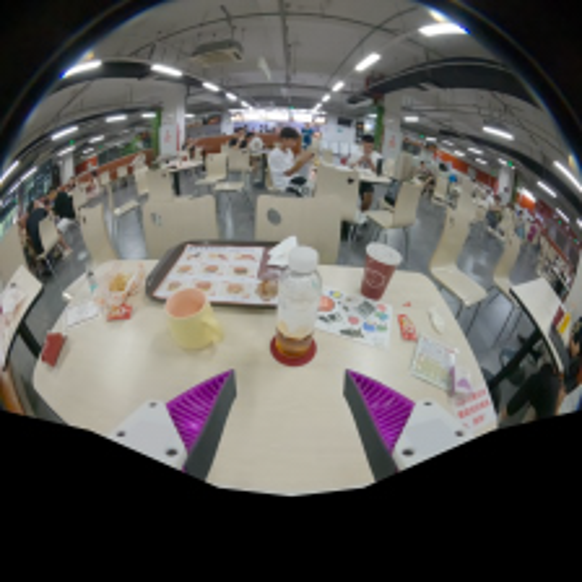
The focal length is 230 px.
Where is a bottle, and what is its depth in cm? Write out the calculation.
Position in the image: (300, 287)
Edge pixels: (278, 301), (317, 303)
Size in the image = √((317 - 278)² + (303 - 301)²) = 39 px
True size ≈ 5.8 cm
Distance from the camera = focal length × true size / size in the image = 230 × 5.8 / 39 = 34.2 cm
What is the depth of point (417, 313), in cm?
52.7
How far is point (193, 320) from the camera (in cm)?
36.7
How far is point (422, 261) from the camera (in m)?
2.387
